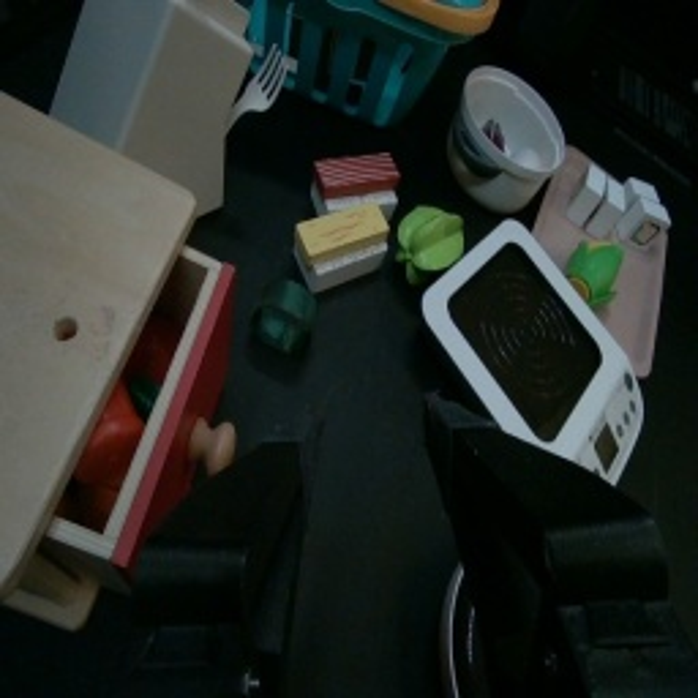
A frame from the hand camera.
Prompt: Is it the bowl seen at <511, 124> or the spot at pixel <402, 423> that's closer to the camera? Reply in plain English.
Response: Comparing the bowl seen at <511, 124> and the spot at pixel <402, 423>, the smaller distance from the camera belongs to the spot at pixel <402, 423>.

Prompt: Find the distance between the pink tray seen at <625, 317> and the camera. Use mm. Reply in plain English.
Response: The range from the camera to the pink tray seen at <625, 317> is 457 mm.

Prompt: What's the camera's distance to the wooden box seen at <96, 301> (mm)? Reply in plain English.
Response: The distance from the camera to the wooden box seen at <96, 301> is 178 mm.

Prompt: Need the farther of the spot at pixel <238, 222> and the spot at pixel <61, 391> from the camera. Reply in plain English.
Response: Of the spot at pixel <238, 222> and the spot at pixel <61, 391>, the more remote from the camera is the spot at pixel <238, 222>.

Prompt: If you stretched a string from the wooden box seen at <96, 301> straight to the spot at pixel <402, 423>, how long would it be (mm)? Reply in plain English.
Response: From the wooden box seen at <96, 301> to the spot at pixel <402, 423> it is 219 mm.

